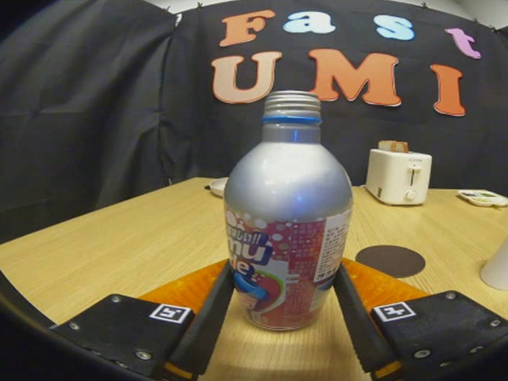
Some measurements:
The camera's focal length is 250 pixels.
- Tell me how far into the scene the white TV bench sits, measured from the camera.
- not visible
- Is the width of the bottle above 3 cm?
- yep
